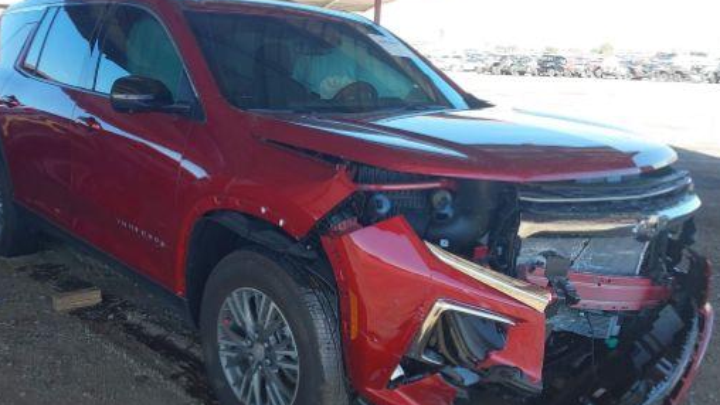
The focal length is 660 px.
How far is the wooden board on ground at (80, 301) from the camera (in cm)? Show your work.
Opposite edges: (52, 305), (102, 295)
Actual size ≈ 31.4 cm
Size in the image = √((102 - 52)² + (305 - 295)²) = 51 px
Depth = focal length × actual size / size in the image = 660 × 31.4 / 51 = 406.4 cm
